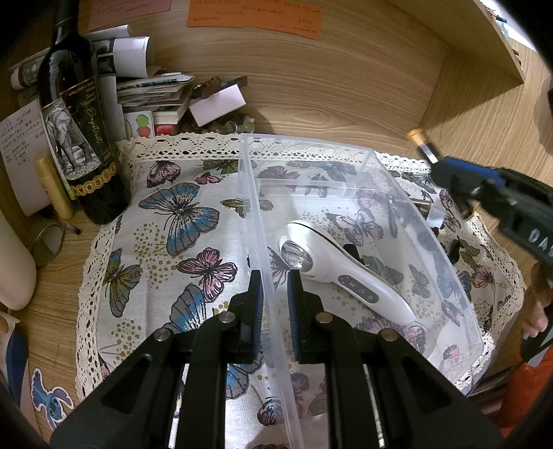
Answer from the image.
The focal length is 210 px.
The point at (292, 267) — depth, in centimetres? 18.0
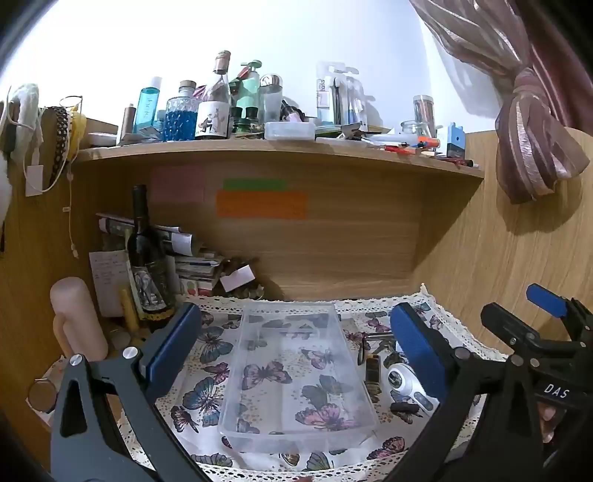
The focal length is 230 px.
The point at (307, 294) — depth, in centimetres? 57.8
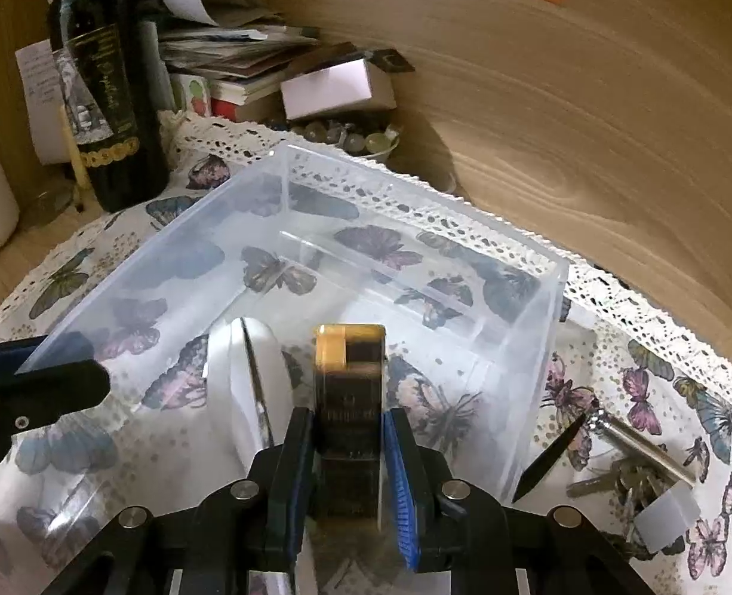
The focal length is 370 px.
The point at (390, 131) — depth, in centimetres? 27.2
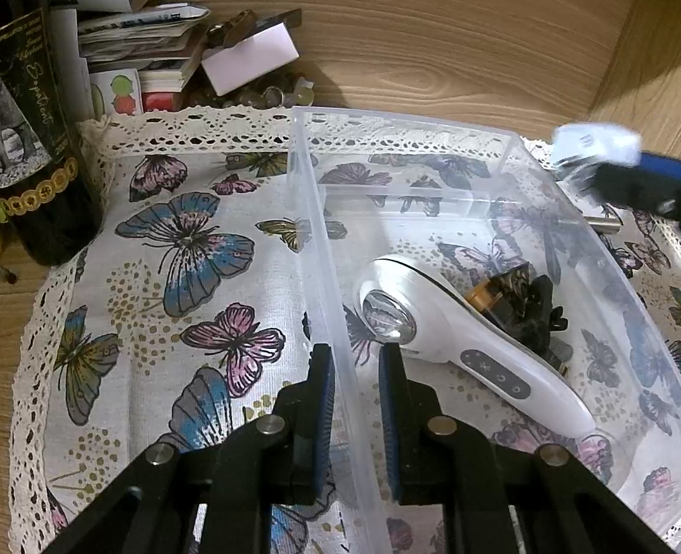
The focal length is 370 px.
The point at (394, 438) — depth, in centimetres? 7.7
